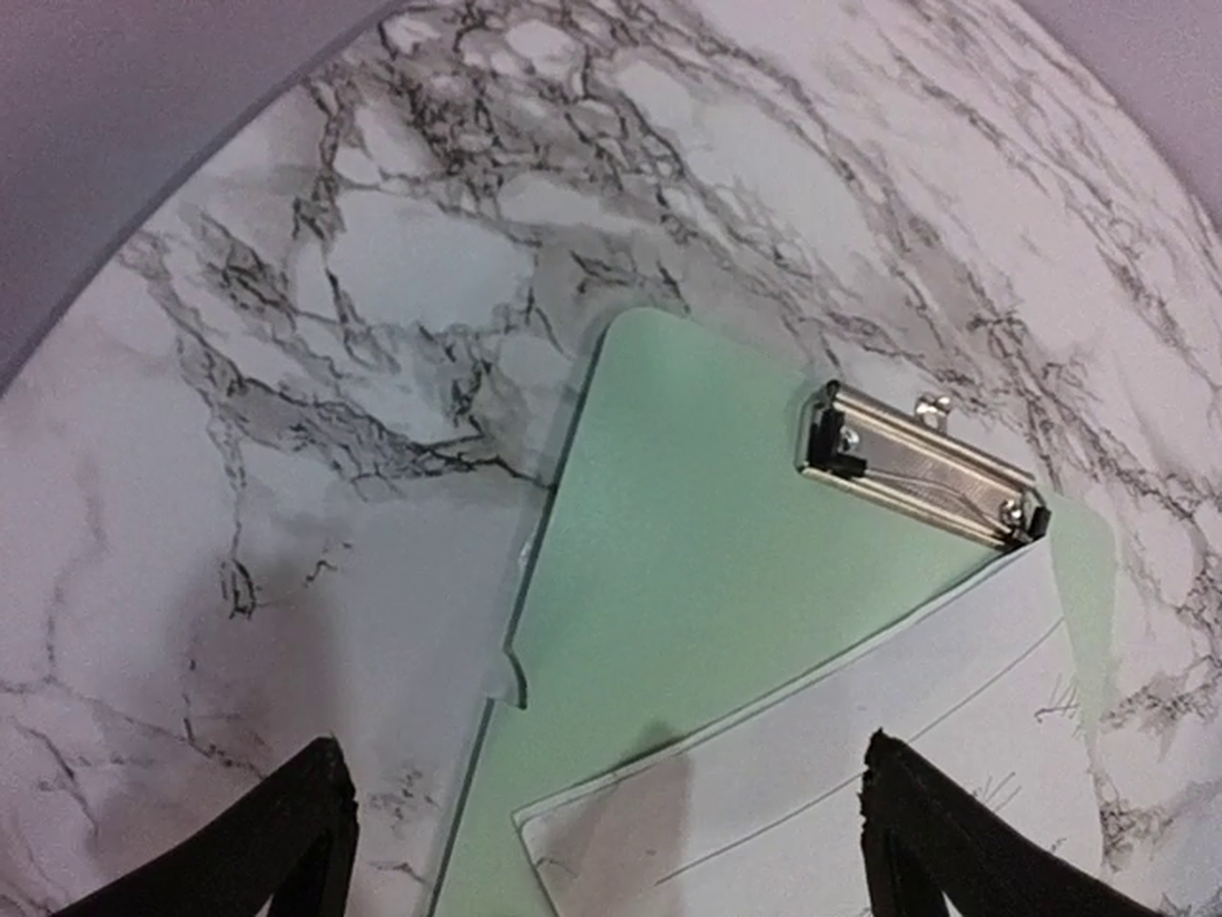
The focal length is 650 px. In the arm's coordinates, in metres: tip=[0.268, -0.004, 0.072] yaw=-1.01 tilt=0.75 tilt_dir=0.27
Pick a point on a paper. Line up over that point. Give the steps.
Paper: pixel (736, 822)
Going straight down, the gripper lands at: (549, 734)
Gap right in the image ≈ 0.048 m
Gap up in the image ≈ -0.027 m
Image right, in the arm's axes = (cos(yaw), sin(yaw)) = (cos(-1.01), sin(-1.01)) = (0.532, -0.847)
Image up, in the arm's axes = (-sin(yaw), cos(yaw)) = (0.847, 0.532)
Move = gap right × image right + gap up × image up = 0.048 × (0.532, -0.847) + (-0.027) × (0.847, 0.532) = (0.003, -0.055) m
New position = tip + move = (0.268, -0.004) + (0.003, -0.055) = (0.271, -0.059) m
Distance to move = √(0.003² + (-0.055)²) = 0.055 m
Already lined up (within 0.02 m)? 0.055 ≥ 0.02, so no
